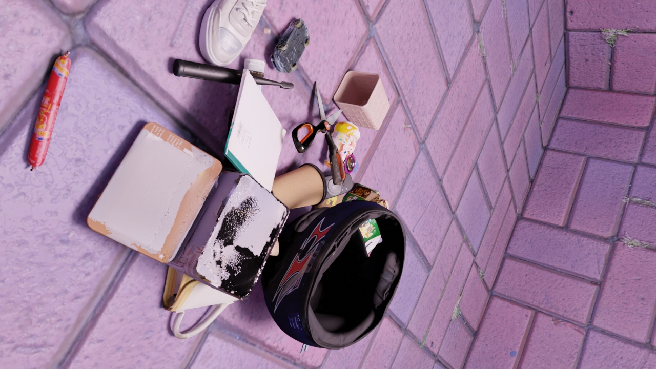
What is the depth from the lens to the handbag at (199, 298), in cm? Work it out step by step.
Edges: (167, 268), (236, 300)
Physical span parallel to the image plane ≈ 13.7 cm
Span in pixels = √((236 - 167)² + (300 - 268)²) = 76 px
Focal length ≈ 470 px
Distance = focal length · physical span / span in pixels = 470 · 13.7 / 76 = 84.7 cm
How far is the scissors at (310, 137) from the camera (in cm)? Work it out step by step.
Edges: (313, 83), (342, 184)
Physical span parallel to the image plane ≈ 21.8 cm
Span in pixels = √((342 - 313)² + (184 - 83)²) = 105 px
Distance = focal length · physical span / span in pixels = 470 · 21.8 / 105 = 97.6 cm
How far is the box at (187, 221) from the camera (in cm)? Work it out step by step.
Edges: (114, 171), (267, 258)
Physical span parallel to the image plane ≈ 26.8 cm
Span in pixels = √((267 - 114)² + (258 - 171)²) = 176 px
Distance = focal length · physical span / span in pixels = 470 · 26.8 / 176 = 71.6 cm
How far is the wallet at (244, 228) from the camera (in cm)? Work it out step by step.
Edges: (218, 230), (278, 253)
Physical span parallel to the image plane ≈ 11.7 cm
Span in pixels = √((278 - 218)² + (253 - 230)²) = 64 px
Distance = focal length · physical span / span in pixels = 470 · 11.7 / 64 = 85.9 cm
